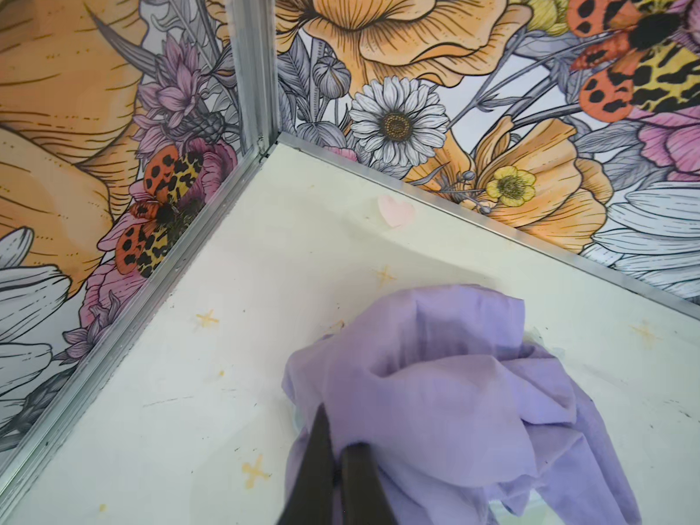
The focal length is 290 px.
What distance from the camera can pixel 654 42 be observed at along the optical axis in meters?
0.25

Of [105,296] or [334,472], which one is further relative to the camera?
[105,296]

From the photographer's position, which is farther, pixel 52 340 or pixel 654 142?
pixel 654 142

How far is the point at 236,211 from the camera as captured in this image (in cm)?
35.5

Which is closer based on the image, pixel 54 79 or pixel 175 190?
pixel 54 79

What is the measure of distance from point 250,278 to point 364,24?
0.28 meters

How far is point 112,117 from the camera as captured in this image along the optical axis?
0.23 metres

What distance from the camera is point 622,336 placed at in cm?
37.0

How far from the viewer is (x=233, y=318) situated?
0.30 m

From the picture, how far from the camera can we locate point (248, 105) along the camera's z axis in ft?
1.30

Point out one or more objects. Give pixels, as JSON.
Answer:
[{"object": "lavender cloth", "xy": [451, 399]}]

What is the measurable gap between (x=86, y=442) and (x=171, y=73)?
1.012 ft

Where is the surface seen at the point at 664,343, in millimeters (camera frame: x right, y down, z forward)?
(378, 91, 376)

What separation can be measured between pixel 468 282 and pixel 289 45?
0.35 m

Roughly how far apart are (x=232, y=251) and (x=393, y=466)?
0.888 ft

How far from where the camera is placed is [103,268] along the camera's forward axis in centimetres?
27.6

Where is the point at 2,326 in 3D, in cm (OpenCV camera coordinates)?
(-25.9, 4.5, 21.0)

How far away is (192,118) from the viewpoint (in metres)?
0.31
